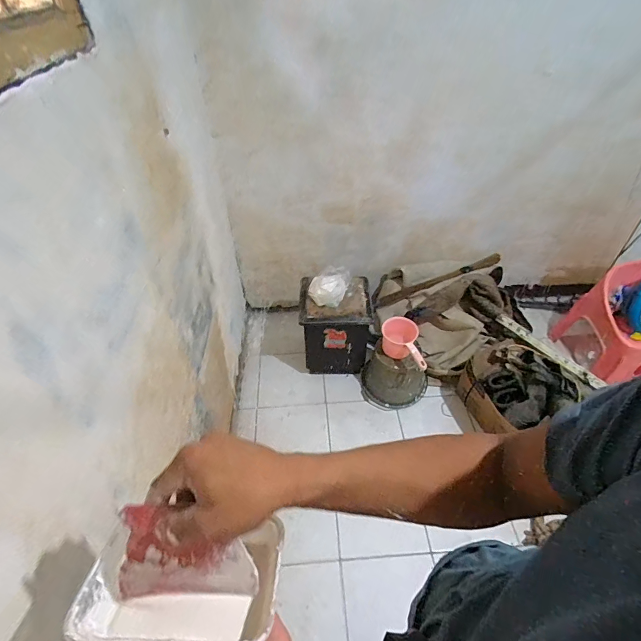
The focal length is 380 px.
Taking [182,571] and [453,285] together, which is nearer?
[182,571]

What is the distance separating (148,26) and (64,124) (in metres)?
0.845

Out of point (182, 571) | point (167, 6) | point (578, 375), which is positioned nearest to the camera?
point (182, 571)

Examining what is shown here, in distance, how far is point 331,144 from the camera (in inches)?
55.08

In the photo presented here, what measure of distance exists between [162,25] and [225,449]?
134.0cm

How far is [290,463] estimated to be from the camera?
0.326 metres

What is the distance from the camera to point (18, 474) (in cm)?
42.5

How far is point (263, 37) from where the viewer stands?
46.96 inches

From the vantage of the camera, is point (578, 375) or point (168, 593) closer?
point (168, 593)

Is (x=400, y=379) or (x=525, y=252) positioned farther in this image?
(x=525, y=252)

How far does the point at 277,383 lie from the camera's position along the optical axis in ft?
5.543

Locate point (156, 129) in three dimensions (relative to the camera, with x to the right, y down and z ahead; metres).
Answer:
(-0.375, -0.437, 0.873)

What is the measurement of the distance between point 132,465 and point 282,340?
131.4 centimetres

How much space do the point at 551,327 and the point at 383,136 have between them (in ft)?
3.879

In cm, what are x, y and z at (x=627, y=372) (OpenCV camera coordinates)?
(113.0, 19.2, 140.6)

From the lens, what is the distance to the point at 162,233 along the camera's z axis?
920 mm

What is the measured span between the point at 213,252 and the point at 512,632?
1.606 meters

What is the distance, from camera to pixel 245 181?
5.039 ft

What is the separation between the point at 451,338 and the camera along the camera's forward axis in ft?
5.262

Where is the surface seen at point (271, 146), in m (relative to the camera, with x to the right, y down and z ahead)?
(-0.181, -0.646, 1.416)

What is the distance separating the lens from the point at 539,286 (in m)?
1.905

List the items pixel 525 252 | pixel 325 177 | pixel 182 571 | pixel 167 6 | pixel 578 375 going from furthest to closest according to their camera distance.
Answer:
pixel 525 252
pixel 325 177
pixel 578 375
pixel 167 6
pixel 182 571

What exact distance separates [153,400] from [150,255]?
31.5cm
